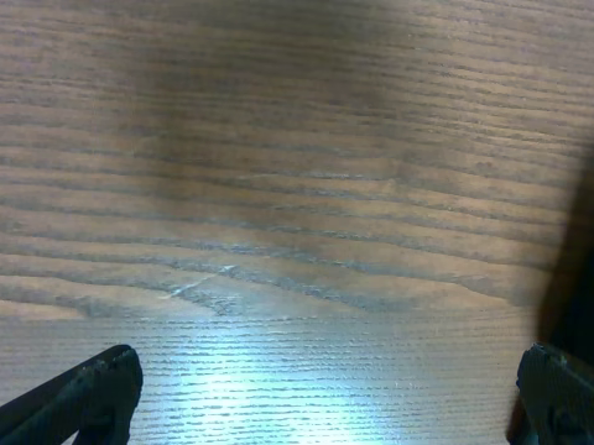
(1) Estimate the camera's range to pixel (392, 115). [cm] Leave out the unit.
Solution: 20.9
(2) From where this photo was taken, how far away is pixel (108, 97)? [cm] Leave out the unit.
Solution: 19.7
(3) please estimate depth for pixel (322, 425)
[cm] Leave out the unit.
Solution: 21.3
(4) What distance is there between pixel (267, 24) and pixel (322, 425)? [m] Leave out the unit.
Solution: 0.210
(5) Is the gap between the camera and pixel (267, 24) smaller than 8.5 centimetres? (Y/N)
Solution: N
